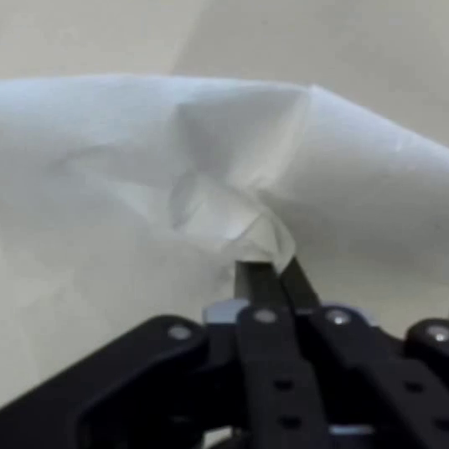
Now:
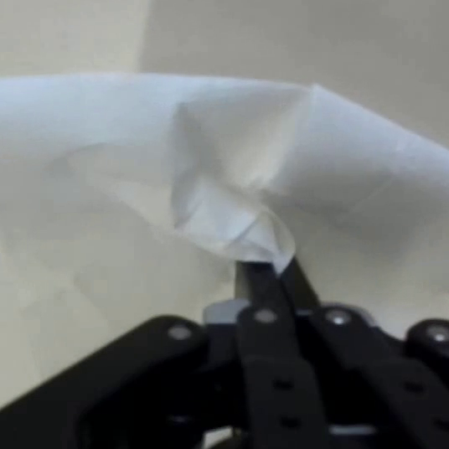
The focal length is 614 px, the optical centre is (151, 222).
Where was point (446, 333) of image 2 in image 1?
on the gripper
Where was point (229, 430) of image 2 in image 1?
on the gripper
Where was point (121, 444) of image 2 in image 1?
on the gripper
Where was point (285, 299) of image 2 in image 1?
on the gripper
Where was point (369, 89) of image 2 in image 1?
hidden
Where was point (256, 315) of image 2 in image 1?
on the gripper
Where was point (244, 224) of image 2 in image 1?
moved
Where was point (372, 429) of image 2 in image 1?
on the gripper
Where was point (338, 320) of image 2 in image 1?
on the gripper
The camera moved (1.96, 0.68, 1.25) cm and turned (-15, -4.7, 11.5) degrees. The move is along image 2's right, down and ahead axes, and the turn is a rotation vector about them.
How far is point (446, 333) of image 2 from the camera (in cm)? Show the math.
In image 1: it moves with the camera, so can't triangulate
Depth by eye ≈ 11.9 cm
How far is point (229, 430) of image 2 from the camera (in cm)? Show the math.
In image 1: it moves with the camera, so can't triangulate
Depth by eye ≈ 12.8 cm
